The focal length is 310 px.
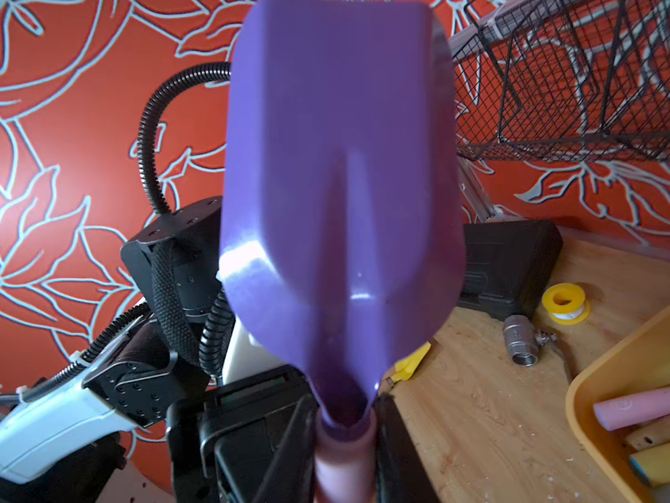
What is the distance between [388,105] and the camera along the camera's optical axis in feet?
0.227

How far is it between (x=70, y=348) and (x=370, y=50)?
850 millimetres

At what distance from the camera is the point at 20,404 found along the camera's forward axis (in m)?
0.259

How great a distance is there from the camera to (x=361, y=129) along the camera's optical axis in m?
0.068

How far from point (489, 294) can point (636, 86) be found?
32.5 centimetres

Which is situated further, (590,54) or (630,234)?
(630,234)

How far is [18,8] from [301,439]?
78.7cm

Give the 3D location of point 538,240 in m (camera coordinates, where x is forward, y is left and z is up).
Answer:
(0.537, -0.364, 0.019)

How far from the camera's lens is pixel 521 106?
48.5cm

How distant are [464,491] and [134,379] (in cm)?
43.6

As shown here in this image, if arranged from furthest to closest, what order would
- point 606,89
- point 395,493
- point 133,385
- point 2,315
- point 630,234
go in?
point 2,315 → point 630,234 → point 606,89 → point 133,385 → point 395,493

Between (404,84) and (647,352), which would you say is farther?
(647,352)

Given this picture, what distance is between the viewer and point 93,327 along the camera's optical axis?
0.671m

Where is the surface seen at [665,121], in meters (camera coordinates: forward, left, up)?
(0.351, -0.400, 0.146)

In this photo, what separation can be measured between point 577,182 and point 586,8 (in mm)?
281

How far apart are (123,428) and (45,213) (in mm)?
548

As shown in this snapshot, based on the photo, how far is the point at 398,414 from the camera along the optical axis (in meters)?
0.084

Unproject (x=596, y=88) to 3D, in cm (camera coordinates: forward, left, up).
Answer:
(38.2, -34.2, 19.9)

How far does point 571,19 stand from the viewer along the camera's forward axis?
34.4cm

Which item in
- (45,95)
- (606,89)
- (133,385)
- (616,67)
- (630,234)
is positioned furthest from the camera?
(45,95)

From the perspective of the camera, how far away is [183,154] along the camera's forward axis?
621 mm

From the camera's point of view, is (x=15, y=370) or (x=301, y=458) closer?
(x=301, y=458)

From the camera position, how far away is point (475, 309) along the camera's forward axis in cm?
57.6
